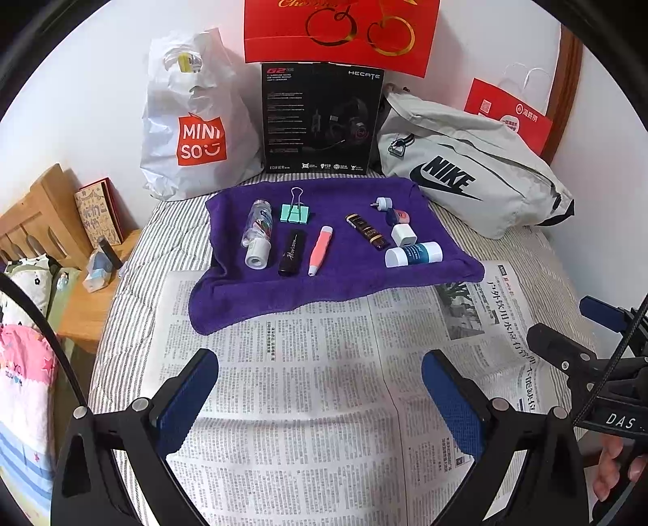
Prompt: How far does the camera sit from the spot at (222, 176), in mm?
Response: 391mm.

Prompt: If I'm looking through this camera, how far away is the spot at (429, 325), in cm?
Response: 28.4cm.

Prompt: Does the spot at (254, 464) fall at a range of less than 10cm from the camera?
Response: No.

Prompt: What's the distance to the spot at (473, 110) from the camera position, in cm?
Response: 38.2cm.

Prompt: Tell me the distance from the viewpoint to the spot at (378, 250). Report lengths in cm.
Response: 34.7cm.

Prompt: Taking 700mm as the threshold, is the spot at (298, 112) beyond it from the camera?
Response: No.

